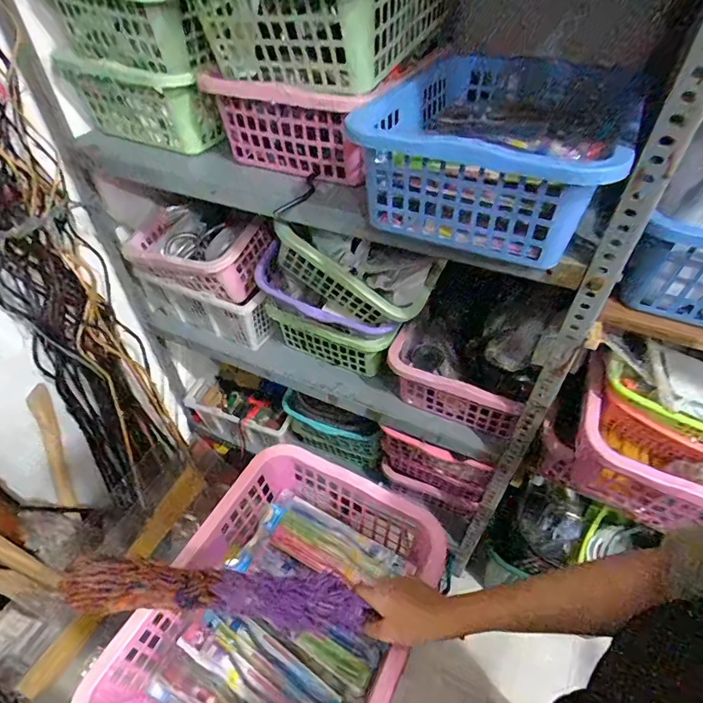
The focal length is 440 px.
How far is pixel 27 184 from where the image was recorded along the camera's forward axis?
75.5cm

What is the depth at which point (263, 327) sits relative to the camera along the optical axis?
3.478ft

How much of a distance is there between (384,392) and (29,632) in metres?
0.89

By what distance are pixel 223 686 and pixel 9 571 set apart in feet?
2.08

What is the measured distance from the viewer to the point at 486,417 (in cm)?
87.2

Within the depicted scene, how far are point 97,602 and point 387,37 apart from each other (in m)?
0.81

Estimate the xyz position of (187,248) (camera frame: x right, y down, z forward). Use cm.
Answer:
(-39.0, -24.6, 104.8)

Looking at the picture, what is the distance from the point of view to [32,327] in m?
0.89

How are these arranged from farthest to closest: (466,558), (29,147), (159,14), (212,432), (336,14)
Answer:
(212,432), (466,558), (29,147), (159,14), (336,14)

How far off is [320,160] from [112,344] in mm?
634

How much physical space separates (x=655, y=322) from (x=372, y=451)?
75.9 centimetres

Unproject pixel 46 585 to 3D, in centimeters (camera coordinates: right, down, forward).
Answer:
(-64.9, 49.8, 93.9)

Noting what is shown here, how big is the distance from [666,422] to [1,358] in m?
1.22

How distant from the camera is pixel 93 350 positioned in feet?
3.15

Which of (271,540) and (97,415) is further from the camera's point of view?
(97,415)

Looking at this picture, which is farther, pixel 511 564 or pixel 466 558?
pixel 466 558

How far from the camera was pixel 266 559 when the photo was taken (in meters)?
0.68

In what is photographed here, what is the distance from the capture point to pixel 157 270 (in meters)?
1.02

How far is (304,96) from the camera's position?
0.64 meters

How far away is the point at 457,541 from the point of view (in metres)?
1.24

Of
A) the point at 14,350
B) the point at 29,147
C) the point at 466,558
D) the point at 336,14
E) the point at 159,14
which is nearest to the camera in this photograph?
the point at 336,14

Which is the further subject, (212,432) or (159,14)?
(212,432)

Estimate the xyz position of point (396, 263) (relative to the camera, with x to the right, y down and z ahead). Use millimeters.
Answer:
(79, -156, 784)
